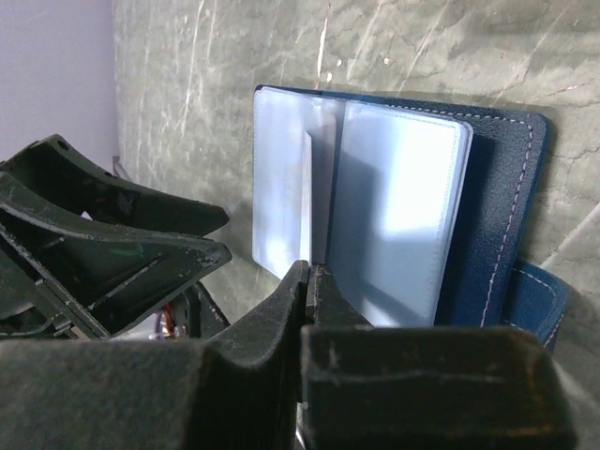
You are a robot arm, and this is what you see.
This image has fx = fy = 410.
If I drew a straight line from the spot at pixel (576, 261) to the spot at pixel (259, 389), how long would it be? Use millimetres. 94
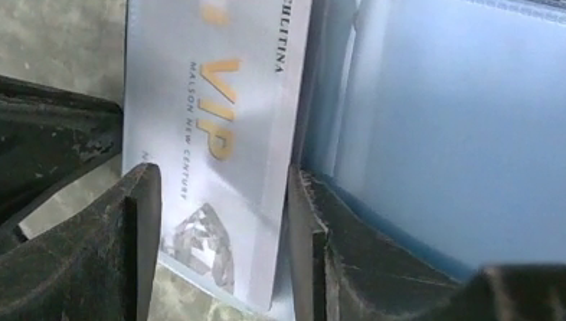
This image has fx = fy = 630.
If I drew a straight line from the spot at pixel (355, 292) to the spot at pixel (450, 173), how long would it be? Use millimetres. 46
